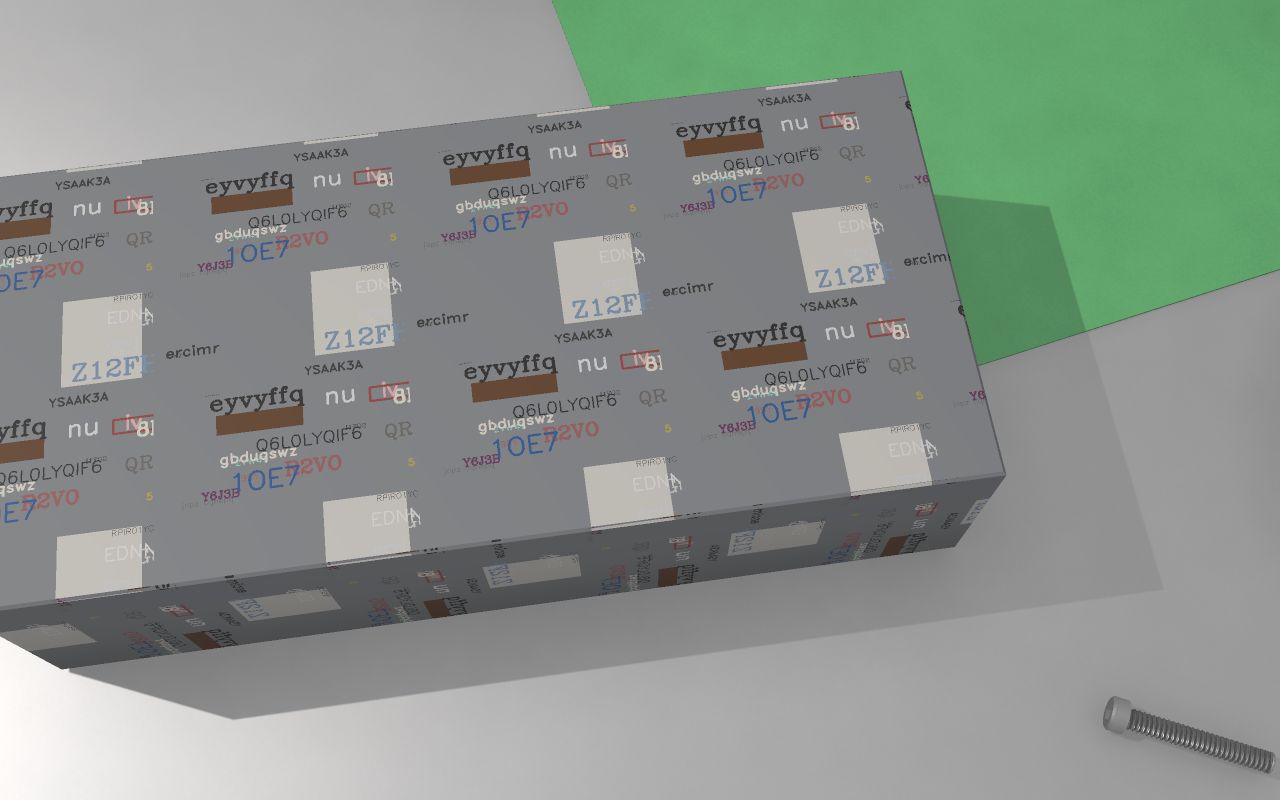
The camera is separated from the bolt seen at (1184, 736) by 36 cm.
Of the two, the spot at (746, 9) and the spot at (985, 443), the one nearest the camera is the spot at (985, 443).
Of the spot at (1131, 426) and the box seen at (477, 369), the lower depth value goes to the box seen at (477, 369).
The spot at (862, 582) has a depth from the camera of 39 cm.
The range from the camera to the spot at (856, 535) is 36 cm.
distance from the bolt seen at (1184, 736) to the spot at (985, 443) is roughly 10 cm
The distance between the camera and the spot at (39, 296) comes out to 35 cm.
